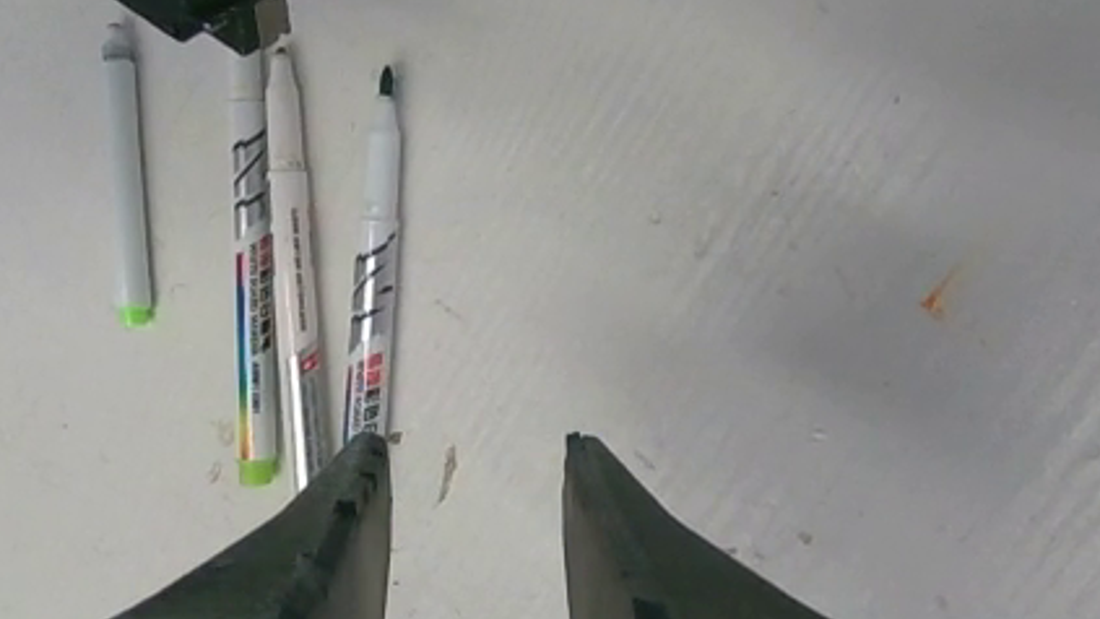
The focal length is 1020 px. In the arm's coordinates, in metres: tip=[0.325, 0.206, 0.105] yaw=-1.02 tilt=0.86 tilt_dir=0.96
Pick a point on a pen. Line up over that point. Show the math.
Pen: pixel (375, 261)
Going straight down, the gripper lands at: (644, 376)
Gap right in the picture ≈ -0.067 m
Gap up in the picture ≈ 0.025 m
Picture right, in the arm's axes = (cos(yaw), sin(yaw)) = (cos(-1.02), sin(-1.02)) = (0.523, -0.852)
Picture up, in the arm's axes = (-sin(yaw), cos(yaw)) = (0.852, 0.523)
Move = gap right · picture right + gap up · picture up = -0.067 · (0.523, -0.852) + 0.025 · (0.852, 0.523) = (-0.014, 0.070) m
Target = tip + move = (0.325, 0.206) + (-0.014, 0.070) = (0.311, 0.276) m
Length of the move = √((-0.014)² + 0.070²) = 0.071 m
Already lined up (within 0.02 m)? 0.071 ≥ 0.02, so no
